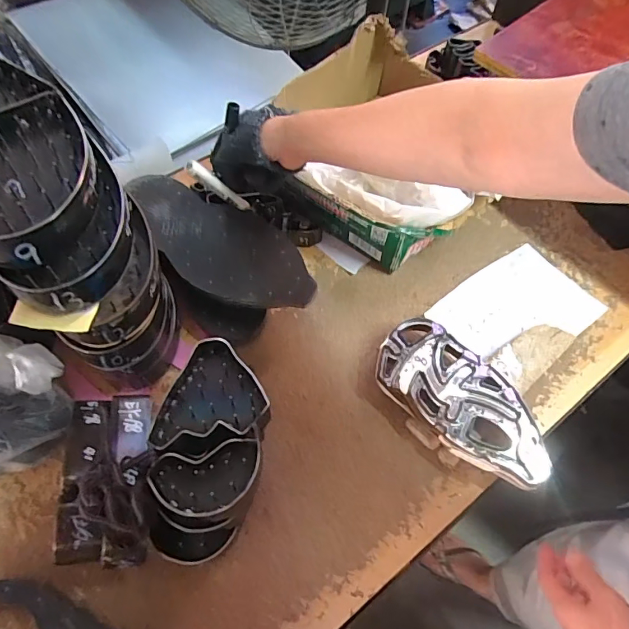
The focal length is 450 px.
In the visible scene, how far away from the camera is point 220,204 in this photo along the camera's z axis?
1.795 ft

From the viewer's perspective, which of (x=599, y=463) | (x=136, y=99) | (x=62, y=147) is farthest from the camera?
(x=136, y=99)

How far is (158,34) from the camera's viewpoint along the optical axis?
4.424ft

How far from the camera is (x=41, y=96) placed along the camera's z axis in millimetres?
395

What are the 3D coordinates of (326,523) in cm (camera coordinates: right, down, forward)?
(1.2, 21.5, 45.6)

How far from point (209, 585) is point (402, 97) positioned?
0.479 m

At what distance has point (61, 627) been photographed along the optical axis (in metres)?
0.387

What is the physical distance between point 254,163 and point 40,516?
1.394 ft

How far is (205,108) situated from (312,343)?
1244mm

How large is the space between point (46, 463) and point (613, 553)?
624mm

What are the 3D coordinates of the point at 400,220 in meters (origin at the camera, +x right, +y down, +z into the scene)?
(0.104, -0.114, 0.537)

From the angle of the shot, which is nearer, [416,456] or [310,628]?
[310,628]

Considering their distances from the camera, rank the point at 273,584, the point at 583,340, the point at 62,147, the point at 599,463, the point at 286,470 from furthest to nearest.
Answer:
the point at 599,463 → the point at 583,340 → the point at 286,470 → the point at 273,584 → the point at 62,147

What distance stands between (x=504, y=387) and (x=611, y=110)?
32.3cm

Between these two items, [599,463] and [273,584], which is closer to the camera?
[273,584]

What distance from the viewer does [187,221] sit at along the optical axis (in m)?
0.536

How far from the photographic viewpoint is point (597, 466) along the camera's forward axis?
4.208 feet

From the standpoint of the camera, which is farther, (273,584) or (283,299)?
(283,299)

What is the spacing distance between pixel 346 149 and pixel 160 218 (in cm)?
25.0

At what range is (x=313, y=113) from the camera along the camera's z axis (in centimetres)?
42.7

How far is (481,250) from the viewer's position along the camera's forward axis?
62.9 cm

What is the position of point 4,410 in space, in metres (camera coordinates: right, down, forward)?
(-0.317, 0.098, 0.455)

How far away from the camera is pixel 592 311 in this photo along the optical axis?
1.919 ft
